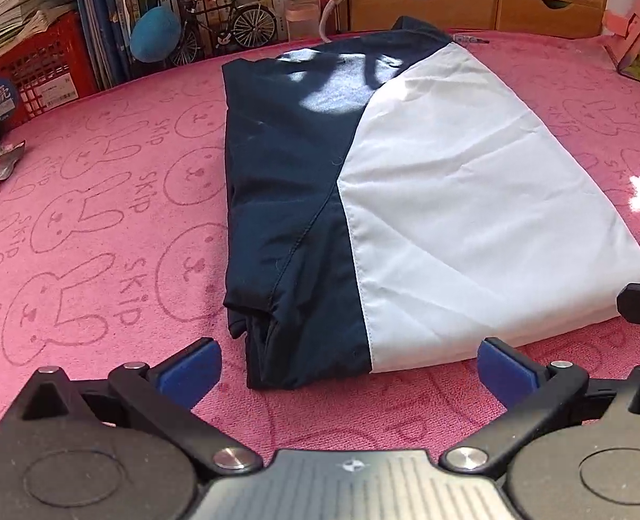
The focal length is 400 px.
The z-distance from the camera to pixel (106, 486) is 2.0 in.
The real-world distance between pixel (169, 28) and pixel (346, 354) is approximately 18.7 in.
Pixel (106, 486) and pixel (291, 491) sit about 1.2 in from each other.
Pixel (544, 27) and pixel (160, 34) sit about 23.5 in from each other.
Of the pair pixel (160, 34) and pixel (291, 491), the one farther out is pixel (160, 34).
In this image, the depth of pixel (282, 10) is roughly 19.4 in.
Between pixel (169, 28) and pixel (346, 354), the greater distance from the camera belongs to pixel (169, 28).
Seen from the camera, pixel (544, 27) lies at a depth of 19.7 in.
